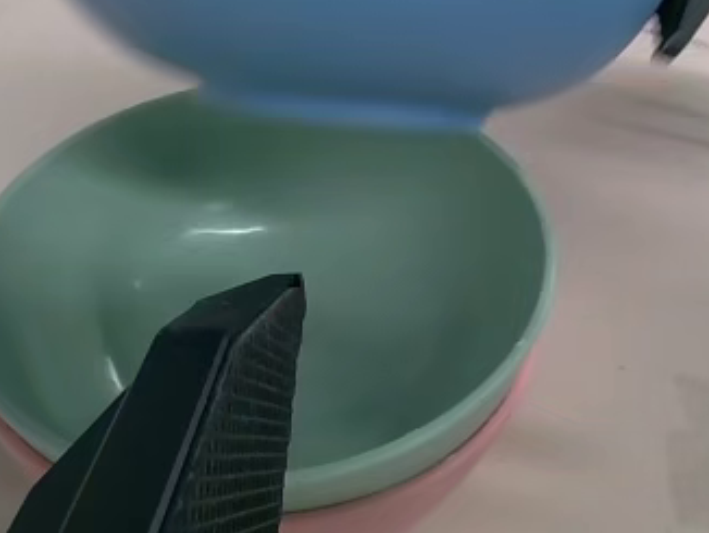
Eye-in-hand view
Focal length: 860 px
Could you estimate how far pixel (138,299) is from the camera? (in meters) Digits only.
0.239
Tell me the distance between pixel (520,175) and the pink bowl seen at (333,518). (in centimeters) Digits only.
10.0
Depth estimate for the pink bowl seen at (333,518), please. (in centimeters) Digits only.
15.7
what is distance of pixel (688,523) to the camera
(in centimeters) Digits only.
23.1
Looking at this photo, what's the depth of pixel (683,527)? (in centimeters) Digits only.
23.1
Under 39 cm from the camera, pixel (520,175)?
Yes
